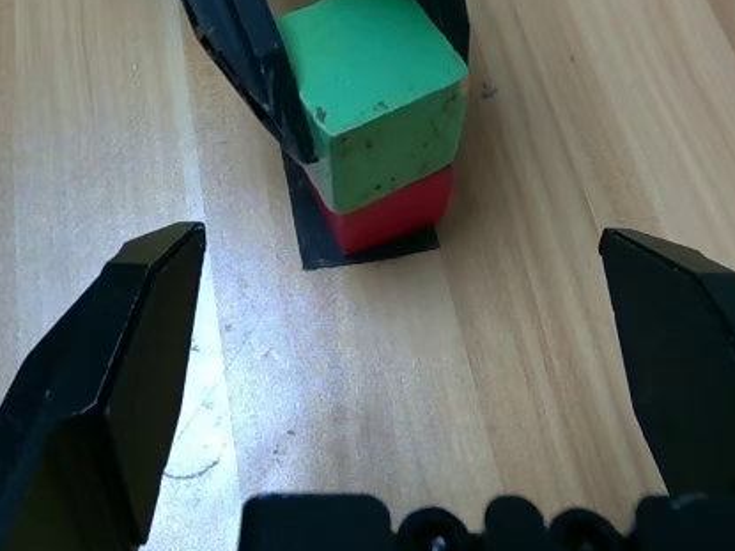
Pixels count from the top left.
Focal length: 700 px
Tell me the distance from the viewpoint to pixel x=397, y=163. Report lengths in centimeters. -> Somewhere near 18.4 centimetres.
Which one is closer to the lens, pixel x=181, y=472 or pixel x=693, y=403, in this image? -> Pixel x=693, y=403, by the look of it.
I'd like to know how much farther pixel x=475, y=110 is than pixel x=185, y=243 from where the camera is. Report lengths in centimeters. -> My estimate is 15.4 centimetres.
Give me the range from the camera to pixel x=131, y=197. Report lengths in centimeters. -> That's 25.4 centimetres.
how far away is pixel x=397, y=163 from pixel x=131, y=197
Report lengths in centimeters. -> Just about 11.8 centimetres.
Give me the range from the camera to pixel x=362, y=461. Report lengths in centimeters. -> Roughly 22.5 centimetres.
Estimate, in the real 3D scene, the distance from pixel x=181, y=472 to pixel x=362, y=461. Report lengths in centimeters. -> Straight line: 5.6 centimetres.
